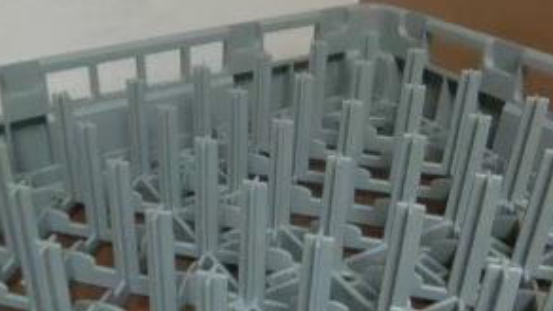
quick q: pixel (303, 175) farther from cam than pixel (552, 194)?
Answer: yes
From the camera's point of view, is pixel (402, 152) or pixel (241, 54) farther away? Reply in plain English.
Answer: My answer is pixel (241, 54).
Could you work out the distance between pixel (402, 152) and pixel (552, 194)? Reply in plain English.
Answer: Somewhere around 10.0 cm.
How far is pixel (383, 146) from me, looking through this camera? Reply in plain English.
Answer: Approximately 51.1 cm.
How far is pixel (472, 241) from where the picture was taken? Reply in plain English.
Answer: About 34.7 cm from the camera.
